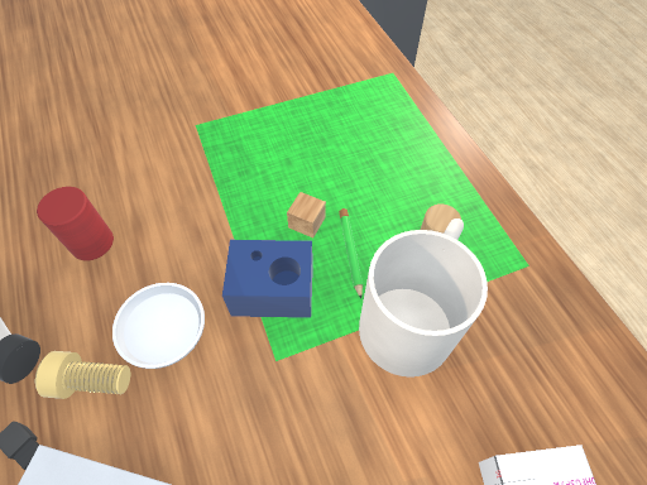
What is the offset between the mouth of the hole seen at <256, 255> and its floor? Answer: 1 cm
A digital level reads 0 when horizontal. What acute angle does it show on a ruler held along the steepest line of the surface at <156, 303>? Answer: 1°
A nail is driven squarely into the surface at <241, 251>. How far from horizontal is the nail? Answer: 90°
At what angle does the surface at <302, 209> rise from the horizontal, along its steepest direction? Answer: 0°
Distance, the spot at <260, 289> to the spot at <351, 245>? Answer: 9 cm
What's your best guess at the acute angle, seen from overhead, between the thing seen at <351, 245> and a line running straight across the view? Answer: 82°
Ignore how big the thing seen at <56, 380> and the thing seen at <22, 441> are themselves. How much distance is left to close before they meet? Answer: 2 cm
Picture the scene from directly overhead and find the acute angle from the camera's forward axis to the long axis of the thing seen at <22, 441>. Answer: 53°
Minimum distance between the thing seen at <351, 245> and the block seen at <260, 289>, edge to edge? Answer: 3 cm
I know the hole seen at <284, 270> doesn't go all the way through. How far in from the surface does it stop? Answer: 2 cm
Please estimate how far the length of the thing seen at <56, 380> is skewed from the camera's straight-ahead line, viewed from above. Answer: 86°
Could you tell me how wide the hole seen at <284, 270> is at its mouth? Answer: 2 cm
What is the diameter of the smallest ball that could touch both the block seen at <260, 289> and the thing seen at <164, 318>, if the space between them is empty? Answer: 2 cm
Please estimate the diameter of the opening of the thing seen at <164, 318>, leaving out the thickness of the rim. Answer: 6 cm
